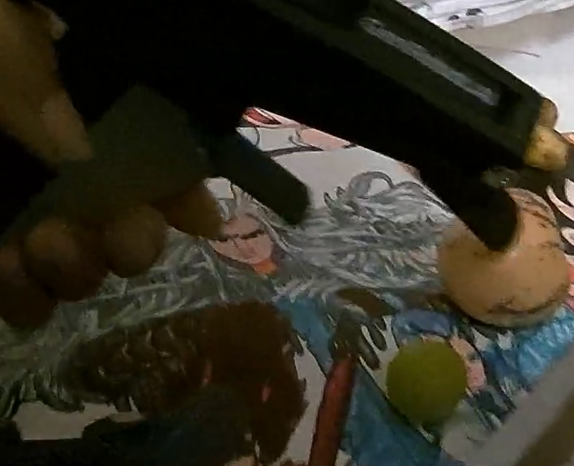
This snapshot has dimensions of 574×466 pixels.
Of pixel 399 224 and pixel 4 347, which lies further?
pixel 399 224

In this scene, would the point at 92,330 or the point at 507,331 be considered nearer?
the point at 92,330

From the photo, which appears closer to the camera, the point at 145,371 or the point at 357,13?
the point at 357,13

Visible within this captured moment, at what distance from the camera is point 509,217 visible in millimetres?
181

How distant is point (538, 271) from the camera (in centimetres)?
20.6

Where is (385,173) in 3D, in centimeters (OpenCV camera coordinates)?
(5.3, -3.2, 32.8)

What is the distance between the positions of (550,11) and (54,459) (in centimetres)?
61.0

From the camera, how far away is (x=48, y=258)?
13.6 cm

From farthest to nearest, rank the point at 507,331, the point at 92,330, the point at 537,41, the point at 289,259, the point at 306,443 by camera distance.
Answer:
the point at 537,41 > the point at 289,259 > the point at 507,331 > the point at 92,330 > the point at 306,443

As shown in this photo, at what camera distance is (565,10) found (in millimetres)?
550

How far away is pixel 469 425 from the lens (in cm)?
18.2

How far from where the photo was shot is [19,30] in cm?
12.3

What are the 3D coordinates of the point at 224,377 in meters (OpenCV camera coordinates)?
(-0.020, 0.044, 0.183)

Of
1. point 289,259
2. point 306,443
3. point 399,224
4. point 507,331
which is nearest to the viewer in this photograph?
point 306,443

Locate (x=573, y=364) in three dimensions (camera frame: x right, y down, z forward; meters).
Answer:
(0.101, 0.048, 0.196)

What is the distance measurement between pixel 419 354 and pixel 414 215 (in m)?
0.12

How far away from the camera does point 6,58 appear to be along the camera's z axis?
4.72 inches

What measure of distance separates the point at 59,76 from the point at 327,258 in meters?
0.15

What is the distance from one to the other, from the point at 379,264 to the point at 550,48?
1.443ft

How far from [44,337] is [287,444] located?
8.5cm

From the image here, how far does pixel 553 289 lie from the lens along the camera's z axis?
208mm

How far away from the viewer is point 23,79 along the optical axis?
123 millimetres

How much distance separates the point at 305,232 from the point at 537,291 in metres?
0.11
